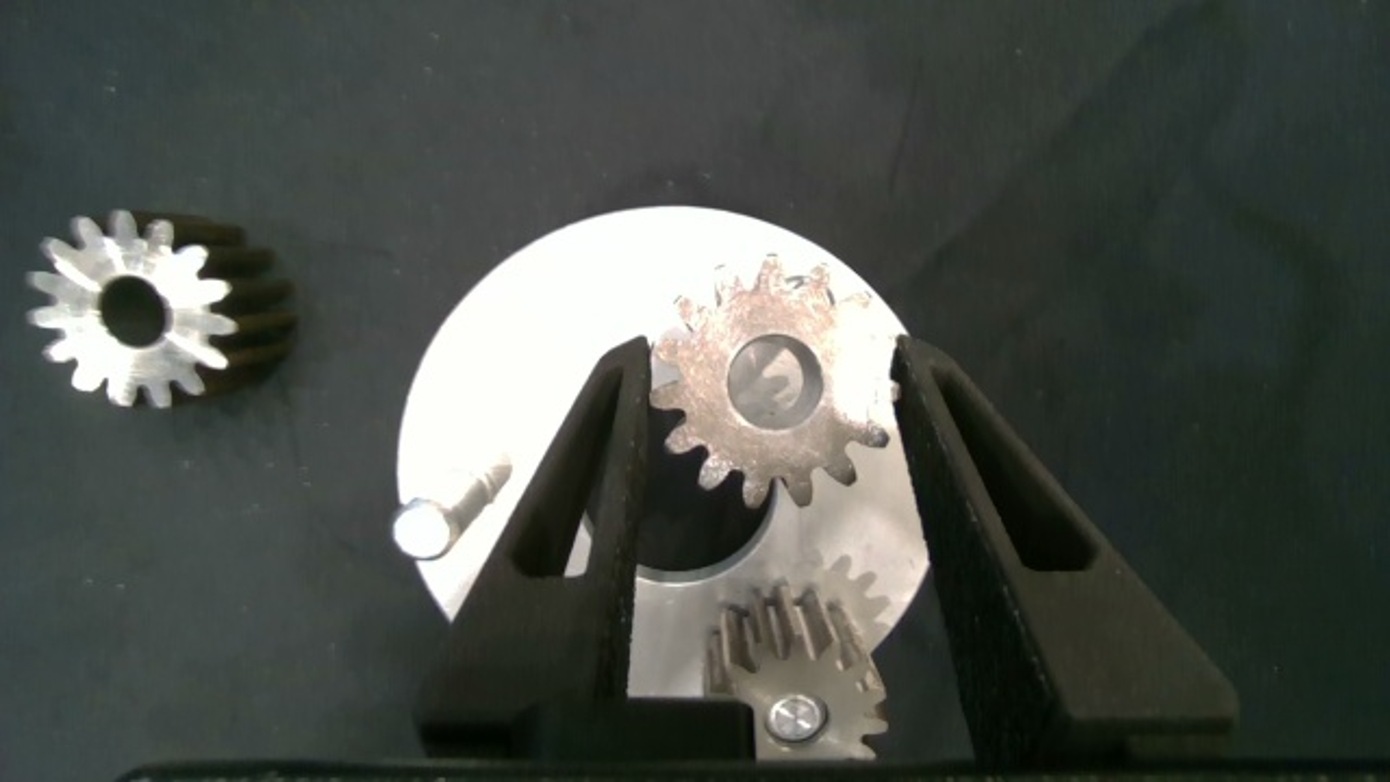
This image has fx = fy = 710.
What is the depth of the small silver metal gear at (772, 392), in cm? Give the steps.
Real size ≈ 3.6 cm
Endpoints: (772, 257), (772, 481)
Size in the image = 481 − 257 = 224 px
Distance = focal length × real size ÷ size in the image = 710 × 3.6 ÷ 224 = 11.4 cm
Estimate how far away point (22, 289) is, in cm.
17.3
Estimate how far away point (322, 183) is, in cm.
16.9
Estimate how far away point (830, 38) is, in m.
0.17
